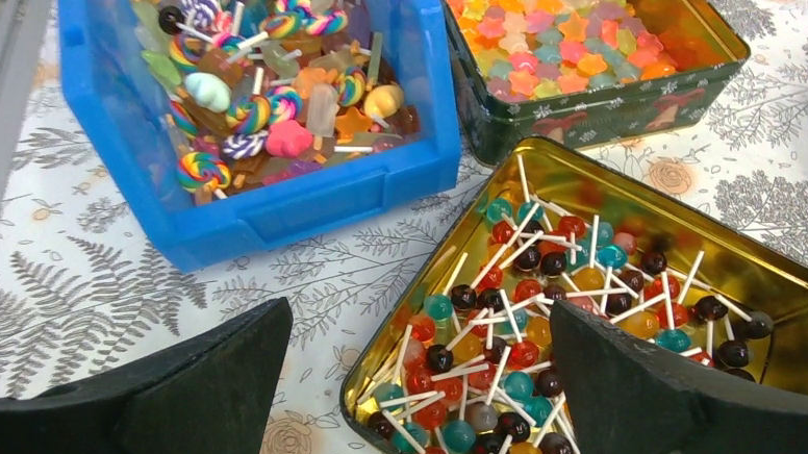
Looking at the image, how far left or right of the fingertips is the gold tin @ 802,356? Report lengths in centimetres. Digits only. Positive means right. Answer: 18
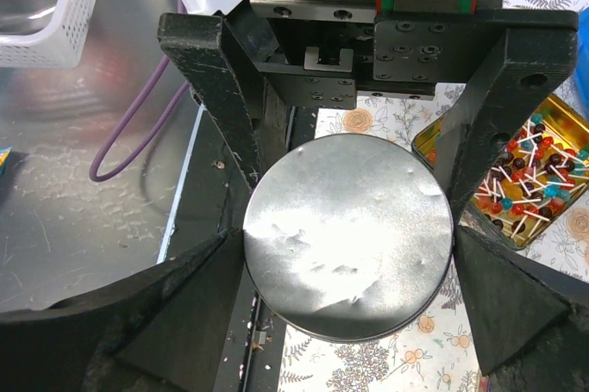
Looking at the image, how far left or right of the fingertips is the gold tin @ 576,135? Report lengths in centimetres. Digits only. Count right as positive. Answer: 28
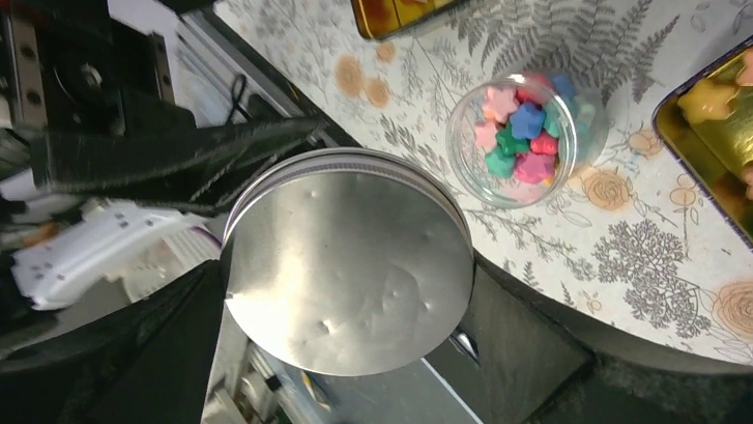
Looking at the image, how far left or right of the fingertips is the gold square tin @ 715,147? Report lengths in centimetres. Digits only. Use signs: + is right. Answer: 20
